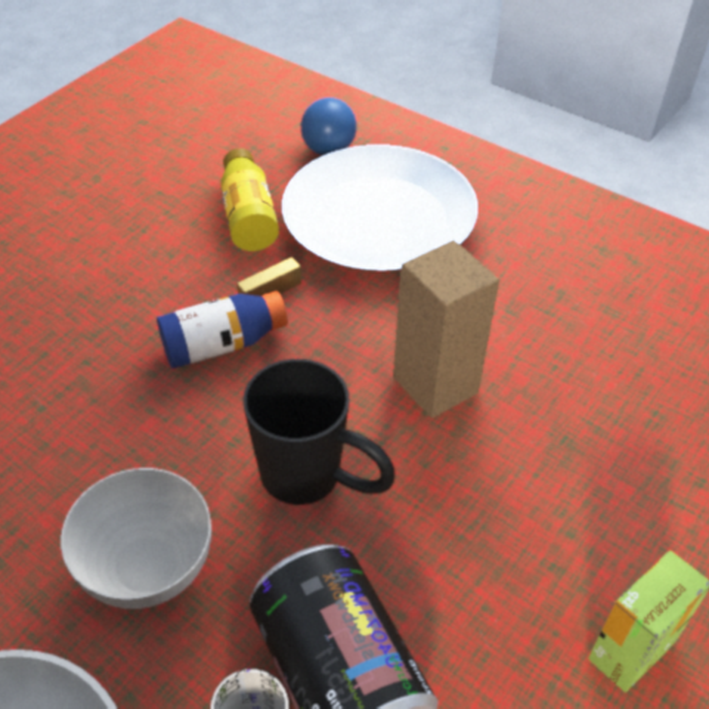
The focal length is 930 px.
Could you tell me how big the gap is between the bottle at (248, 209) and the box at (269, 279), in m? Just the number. 0.040
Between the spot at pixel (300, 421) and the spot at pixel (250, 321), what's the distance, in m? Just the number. 0.101
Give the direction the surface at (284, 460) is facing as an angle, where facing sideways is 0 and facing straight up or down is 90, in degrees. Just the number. 4
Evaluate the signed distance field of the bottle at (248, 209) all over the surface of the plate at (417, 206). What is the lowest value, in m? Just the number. 0.007
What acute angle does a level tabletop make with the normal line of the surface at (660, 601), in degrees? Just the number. 90
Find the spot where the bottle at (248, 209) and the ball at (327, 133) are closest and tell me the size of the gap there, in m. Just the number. 0.057
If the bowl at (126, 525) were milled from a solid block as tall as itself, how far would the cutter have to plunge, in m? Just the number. 0.045
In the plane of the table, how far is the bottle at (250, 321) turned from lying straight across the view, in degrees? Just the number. 23
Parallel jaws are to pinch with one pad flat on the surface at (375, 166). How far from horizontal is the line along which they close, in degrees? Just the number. 56
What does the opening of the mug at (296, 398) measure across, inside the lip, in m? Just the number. 0.067
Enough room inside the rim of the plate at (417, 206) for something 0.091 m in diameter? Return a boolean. true
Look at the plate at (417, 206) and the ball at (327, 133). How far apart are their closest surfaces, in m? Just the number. 0.006
